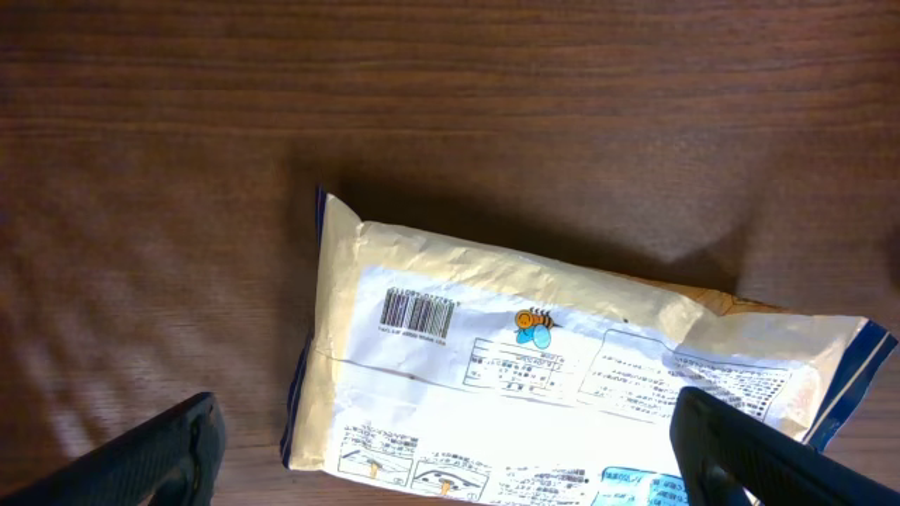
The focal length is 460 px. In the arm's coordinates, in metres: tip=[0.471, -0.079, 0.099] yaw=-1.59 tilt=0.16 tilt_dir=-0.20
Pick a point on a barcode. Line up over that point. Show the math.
Barcode: pixel (416, 311)
Where the gripper would land: (444, 290)
Gap right in the image ≈ -0.010 m
Gap up in the image ≈ -0.008 m
Image right, in the arm's axes = (cos(yaw), sin(yaw)) = (cos(-1.59), sin(-1.59)) = (-0.019, -1.000)
Image up, in the arm's axes = (-sin(yaw), cos(yaw)) = (1.000, -0.019)
Move = gap right × image right + gap up × image up = -0.010 × (-0.019, -1.000) + (-0.008) × (1.000, -0.019) = (-0.008, 0.010) m
Target = tip + move = (0.471, -0.079) + (-0.008, 0.010) = (0.463, -0.069) m
Distance to move = √((-0.008)² + 0.010²) = 0.013 m
Lined up to begin with (within 0.02 m)? 0.013 < 0.02, so yes
